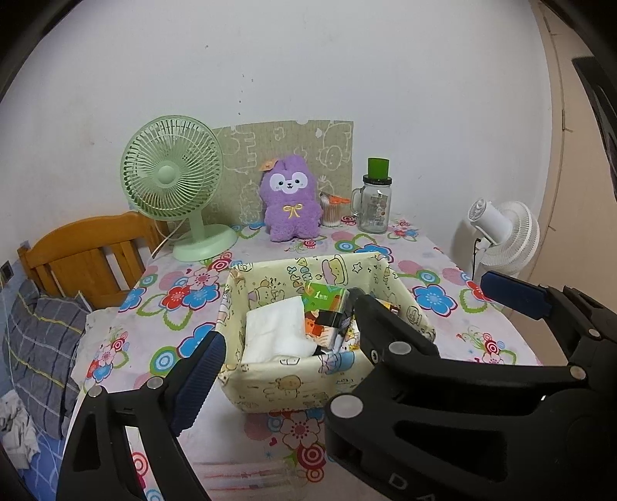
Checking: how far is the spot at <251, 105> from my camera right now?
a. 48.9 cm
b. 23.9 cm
a
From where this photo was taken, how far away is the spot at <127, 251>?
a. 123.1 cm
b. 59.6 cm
b
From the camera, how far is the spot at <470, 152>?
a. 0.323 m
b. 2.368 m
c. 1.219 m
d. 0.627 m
d
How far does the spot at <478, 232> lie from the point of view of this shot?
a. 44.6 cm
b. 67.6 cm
b
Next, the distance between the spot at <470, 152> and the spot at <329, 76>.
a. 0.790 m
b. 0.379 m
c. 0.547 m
c
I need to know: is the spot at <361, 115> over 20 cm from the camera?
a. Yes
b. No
a
